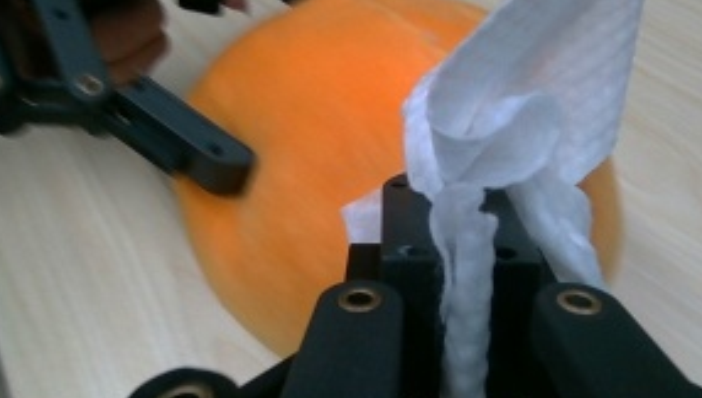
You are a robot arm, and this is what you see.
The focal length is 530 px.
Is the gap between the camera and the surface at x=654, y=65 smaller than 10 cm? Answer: no
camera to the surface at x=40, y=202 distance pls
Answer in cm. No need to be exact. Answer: roughly 26 cm
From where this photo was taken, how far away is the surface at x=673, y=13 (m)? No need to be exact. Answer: roughly 0.26 m
